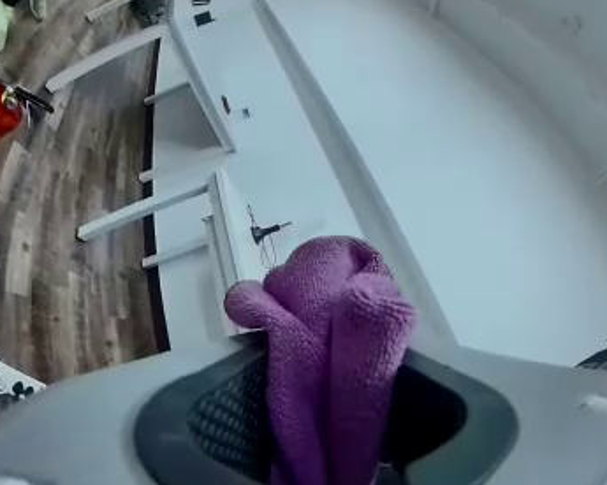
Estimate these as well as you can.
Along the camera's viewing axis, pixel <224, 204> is 0.9 m out.
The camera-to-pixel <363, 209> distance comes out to 1.5 m.
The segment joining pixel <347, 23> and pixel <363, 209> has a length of 1.9 m.
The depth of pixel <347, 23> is 2.0 m.
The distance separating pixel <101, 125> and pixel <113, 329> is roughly 1.2 m.
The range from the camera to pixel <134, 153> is 1.7 m.
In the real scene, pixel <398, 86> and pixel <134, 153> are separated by 2.0 m, point to point.
